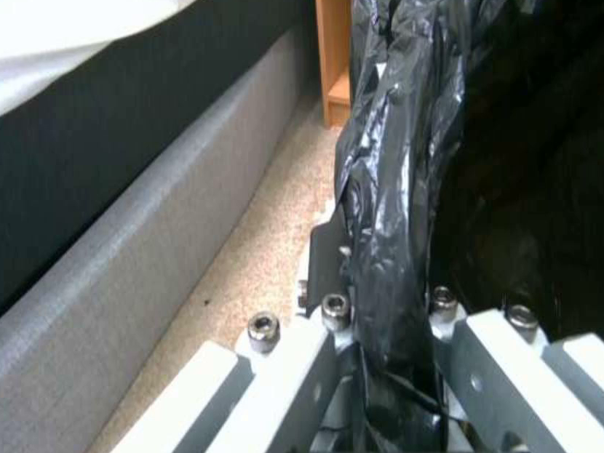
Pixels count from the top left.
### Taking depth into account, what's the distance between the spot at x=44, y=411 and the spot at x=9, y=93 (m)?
0.256 m.

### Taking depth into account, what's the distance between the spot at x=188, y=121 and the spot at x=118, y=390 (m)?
0.295 m.

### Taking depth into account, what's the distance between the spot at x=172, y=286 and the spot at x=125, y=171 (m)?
0.149 m.

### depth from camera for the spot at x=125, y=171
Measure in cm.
44.8 cm.

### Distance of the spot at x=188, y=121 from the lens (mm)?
520 mm.

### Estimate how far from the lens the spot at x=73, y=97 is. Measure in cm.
36.4 cm.

